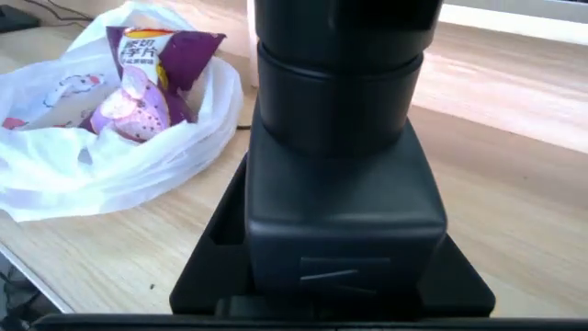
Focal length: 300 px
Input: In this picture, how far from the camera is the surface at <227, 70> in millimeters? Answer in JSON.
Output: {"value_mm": 425}
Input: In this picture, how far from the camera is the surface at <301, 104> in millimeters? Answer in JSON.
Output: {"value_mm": 61}
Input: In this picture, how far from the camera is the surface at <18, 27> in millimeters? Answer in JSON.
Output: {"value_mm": 802}
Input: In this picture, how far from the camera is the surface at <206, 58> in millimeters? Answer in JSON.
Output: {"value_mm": 428}
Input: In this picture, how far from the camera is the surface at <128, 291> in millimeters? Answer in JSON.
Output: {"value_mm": 252}
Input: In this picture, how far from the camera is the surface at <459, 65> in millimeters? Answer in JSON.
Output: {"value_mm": 454}
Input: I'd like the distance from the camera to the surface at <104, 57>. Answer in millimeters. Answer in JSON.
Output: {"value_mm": 439}
